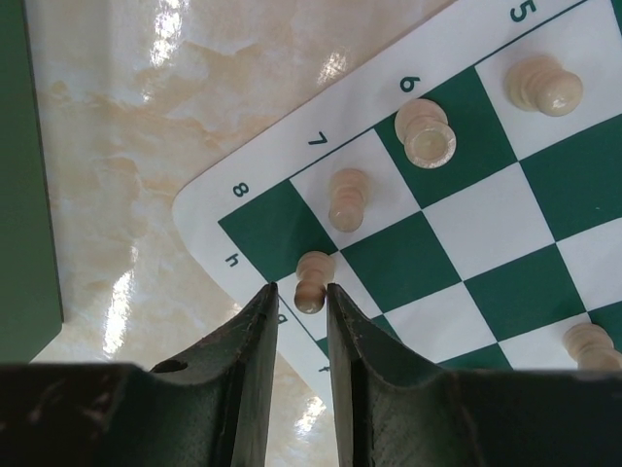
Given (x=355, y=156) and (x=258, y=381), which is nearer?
(x=258, y=381)

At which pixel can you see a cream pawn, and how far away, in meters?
[314, 276], 0.150 meters

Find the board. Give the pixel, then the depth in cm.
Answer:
(408,263), 15.7 cm

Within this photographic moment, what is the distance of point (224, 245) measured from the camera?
167mm

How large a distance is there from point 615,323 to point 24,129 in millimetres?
250

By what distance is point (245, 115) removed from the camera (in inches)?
5.54

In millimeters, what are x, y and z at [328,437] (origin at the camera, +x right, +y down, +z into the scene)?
(10, 116, 219)

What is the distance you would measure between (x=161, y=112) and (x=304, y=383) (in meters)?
0.147

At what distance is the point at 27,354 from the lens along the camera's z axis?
0.595ft

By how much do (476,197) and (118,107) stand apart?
0.463ft

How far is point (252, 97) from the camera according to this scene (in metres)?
0.137

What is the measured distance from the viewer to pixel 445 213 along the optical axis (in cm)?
14.5

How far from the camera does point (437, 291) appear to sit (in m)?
0.161

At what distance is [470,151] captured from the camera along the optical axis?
0.437 feet

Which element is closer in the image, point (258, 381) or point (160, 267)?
point (258, 381)

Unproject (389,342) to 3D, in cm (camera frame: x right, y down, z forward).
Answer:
(1.8, 2.5, 8.8)

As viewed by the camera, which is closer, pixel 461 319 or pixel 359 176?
pixel 359 176

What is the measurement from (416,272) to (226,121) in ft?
0.318

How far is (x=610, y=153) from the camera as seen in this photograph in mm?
126
